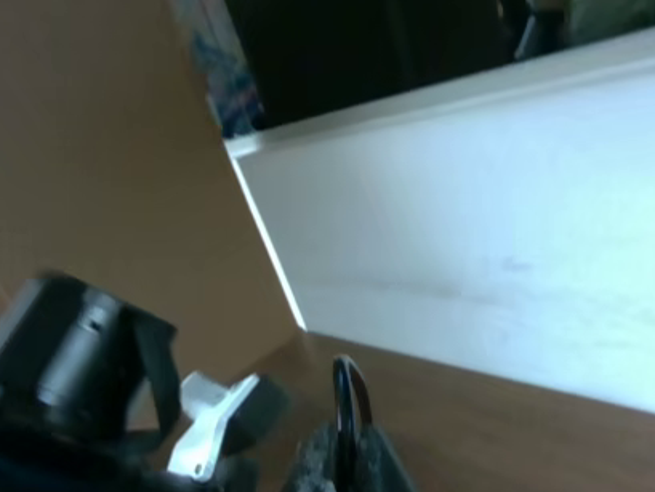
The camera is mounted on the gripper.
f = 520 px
Operator: Estimate how far from the lens the point at x=527, y=351 is. Use cm. Answer in a sentence.
Robot: Its depth is about 64.0 cm.
Operator: Estimate how far from the lens the point at x=514, y=165 is. Use cm. Answer in a sentence.
Robot: Its depth is about 54.2 cm.
Operator: Estimate how far from the lens the point at x=431, y=385 is. Use cm. Answer in a sentence.
Robot: Its depth is about 73.3 cm.
Operator: Estimate how far from the lens the point at x=178, y=36 is. Use cm. Answer in a sentence.
Robot: Its depth is about 88.3 cm.
Operator: Estimate how far from the lens the point at x=255, y=162 is. Use cm. Answer in a sentence.
Robot: Its depth is about 91.0 cm.
